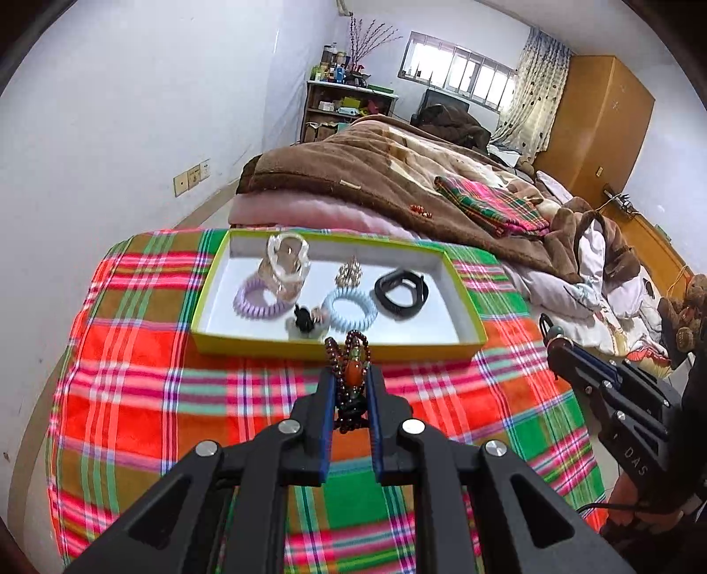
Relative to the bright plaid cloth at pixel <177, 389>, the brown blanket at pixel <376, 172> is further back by 381 mm.
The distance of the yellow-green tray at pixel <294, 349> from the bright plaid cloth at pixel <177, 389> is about 109 mm.
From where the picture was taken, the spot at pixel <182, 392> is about 186 mm away.
